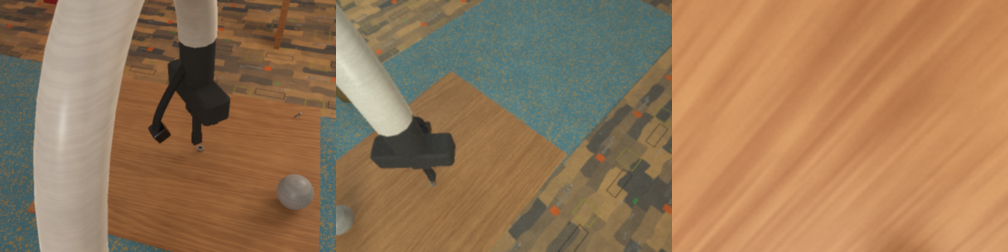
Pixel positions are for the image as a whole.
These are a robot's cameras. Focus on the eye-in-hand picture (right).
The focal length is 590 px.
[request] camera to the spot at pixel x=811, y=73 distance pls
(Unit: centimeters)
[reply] 9.0 centimeters
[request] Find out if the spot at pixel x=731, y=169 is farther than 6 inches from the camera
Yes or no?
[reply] no
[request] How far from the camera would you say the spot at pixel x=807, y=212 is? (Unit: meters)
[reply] 0.101 meters
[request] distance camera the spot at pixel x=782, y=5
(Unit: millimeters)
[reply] 86 millimeters
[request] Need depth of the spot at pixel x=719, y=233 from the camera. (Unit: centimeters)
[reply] 10.3 centimeters
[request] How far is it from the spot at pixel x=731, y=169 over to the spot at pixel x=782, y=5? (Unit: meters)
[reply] 0.029 meters
